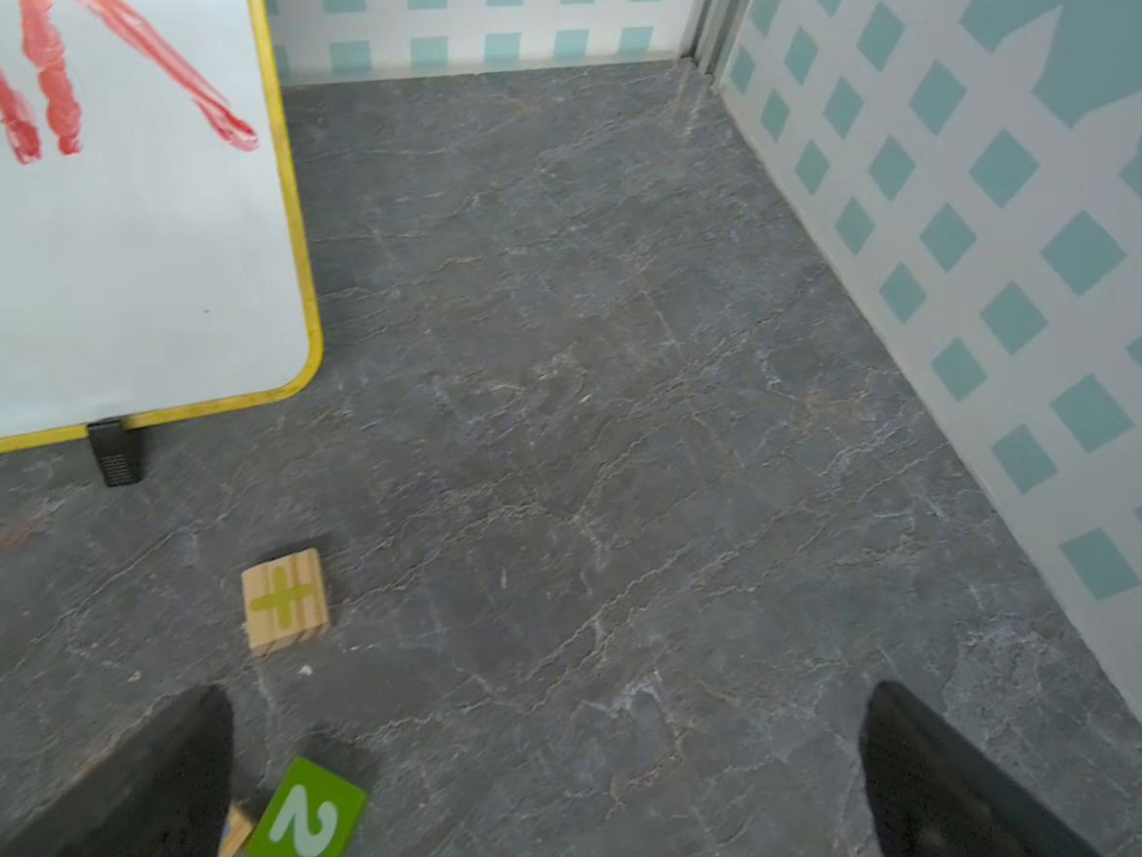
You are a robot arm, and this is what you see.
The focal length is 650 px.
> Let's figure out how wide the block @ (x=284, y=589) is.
about 30 mm
